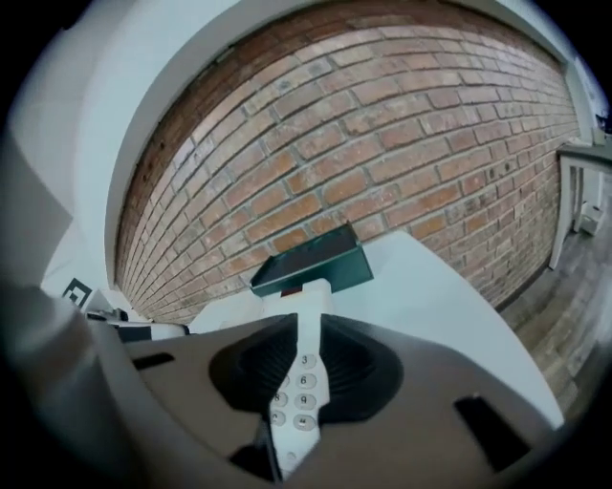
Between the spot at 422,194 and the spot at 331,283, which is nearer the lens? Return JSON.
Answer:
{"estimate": "spot at 331,283"}
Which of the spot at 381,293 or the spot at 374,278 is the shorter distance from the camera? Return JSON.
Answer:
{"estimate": "spot at 381,293"}
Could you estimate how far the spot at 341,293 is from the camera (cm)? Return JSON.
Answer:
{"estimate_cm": 25.6}
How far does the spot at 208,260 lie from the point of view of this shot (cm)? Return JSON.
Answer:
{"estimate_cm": 47.8}
